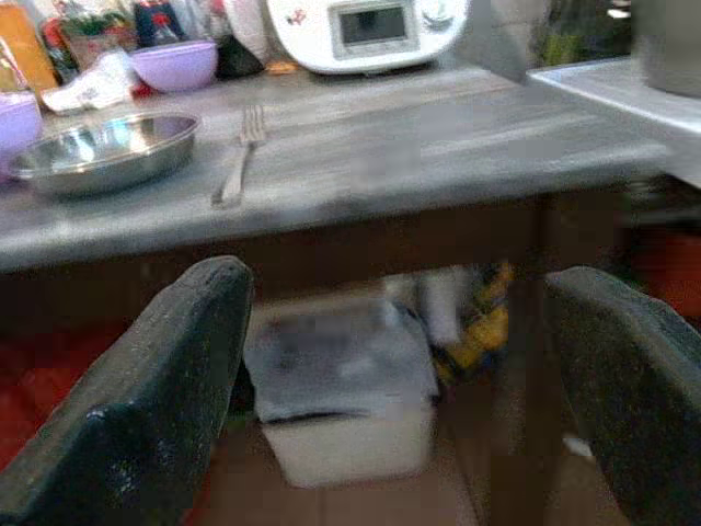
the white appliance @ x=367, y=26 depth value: 615 mm
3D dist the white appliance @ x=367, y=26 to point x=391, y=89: 138 mm
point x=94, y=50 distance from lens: 721 mm
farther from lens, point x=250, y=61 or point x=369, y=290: point x=369, y=290
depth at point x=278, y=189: 313 mm
